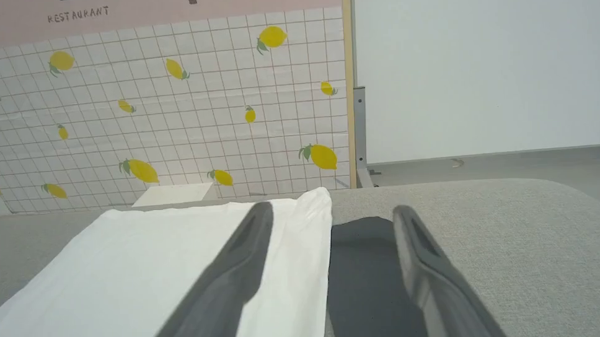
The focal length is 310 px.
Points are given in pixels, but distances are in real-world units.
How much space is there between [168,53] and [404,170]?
88.9cm

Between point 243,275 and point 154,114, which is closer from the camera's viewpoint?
point 243,275

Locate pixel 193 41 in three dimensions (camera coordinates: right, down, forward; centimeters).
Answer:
(-28.2, -33.8, 84.5)

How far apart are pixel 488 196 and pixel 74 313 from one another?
50.6cm

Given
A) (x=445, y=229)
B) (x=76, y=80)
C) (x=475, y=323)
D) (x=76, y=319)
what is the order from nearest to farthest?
(x=475, y=323) < (x=76, y=319) < (x=445, y=229) < (x=76, y=80)

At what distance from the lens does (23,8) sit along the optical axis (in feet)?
2.72

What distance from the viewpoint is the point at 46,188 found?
43.15 inches

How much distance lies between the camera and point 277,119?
922 mm

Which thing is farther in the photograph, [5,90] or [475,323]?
[5,90]

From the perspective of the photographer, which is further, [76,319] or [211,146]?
[211,146]

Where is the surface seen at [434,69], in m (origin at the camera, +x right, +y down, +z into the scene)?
(0.444, -0.327, 0.990)

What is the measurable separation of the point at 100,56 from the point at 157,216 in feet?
2.17

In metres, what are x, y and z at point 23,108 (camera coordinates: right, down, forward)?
(-0.841, -0.184, 0.961)

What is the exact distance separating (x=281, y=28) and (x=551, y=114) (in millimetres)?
984

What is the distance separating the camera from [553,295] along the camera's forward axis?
24.8cm

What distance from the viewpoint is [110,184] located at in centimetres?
106.8

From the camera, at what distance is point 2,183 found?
109.5 cm

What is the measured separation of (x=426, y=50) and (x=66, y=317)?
1.06 metres

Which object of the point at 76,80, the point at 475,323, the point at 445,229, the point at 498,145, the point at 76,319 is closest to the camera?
the point at 475,323

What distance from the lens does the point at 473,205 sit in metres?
0.39

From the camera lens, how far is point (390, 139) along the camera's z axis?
3.631 ft

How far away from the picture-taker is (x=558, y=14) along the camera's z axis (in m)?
0.89

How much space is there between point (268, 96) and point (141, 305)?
27.18 inches
